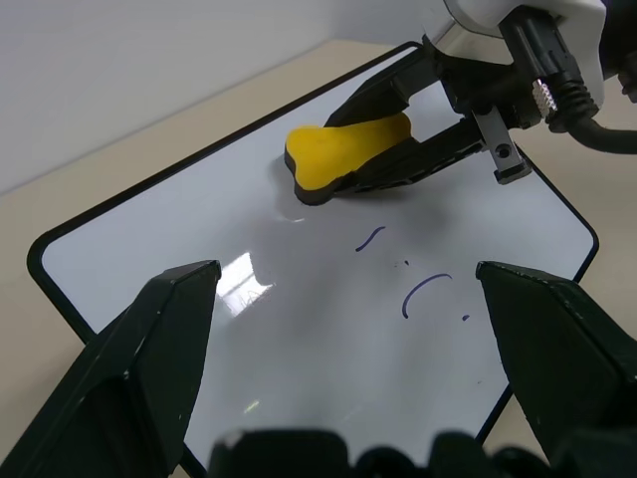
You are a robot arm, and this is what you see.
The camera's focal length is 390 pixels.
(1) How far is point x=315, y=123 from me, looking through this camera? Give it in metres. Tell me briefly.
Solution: Close to 0.229 m.
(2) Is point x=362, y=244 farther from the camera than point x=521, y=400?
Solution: yes
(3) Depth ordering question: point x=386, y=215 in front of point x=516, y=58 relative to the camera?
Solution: no
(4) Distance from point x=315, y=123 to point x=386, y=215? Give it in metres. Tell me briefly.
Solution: approx 0.068 m
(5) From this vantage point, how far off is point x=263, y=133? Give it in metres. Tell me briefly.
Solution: Looks like 0.218 m.
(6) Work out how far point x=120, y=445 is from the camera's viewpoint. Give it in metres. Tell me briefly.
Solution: Approximately 0.062 m.
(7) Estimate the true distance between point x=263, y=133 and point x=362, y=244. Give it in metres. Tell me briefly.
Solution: Around 0.082 m, point to point.
